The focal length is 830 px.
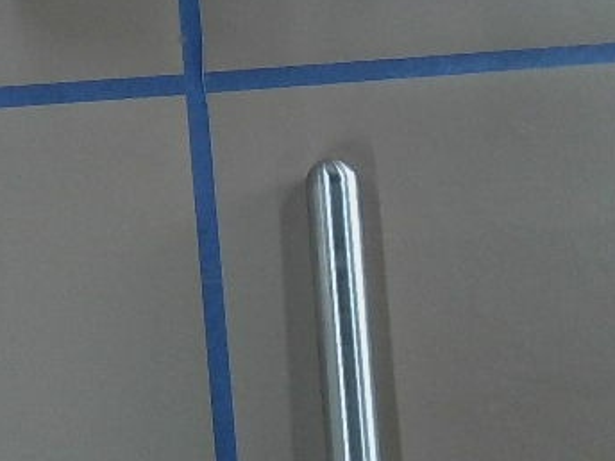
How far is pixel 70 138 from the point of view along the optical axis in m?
0.38

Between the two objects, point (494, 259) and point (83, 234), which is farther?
point (494, 259)

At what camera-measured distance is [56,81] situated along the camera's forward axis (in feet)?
1.23

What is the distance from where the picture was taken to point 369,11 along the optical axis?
15.51 inches

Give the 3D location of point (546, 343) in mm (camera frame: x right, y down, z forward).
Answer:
(112, 54, 404)

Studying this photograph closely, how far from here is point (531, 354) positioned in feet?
1.32

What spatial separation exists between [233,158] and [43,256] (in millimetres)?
98

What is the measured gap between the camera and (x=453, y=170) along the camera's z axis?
1.308ft

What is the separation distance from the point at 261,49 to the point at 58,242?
0.13 meters

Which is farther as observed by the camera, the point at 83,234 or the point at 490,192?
the point at 490,192

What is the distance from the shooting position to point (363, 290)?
381mm

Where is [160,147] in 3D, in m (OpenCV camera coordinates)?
(-0.068, -0.039, 0.381)

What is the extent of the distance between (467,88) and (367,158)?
0.06 metres

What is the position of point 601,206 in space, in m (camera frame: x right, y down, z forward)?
(0.140, -0.012, 0.408)

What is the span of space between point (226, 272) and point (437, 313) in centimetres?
10.1

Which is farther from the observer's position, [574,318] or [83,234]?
[574,318]

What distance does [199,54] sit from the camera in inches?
15.10

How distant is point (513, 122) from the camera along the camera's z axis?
1.321ft

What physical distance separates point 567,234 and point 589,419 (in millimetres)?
88

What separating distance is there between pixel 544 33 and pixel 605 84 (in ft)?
0.13

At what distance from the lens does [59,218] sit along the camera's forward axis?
14.77 inches
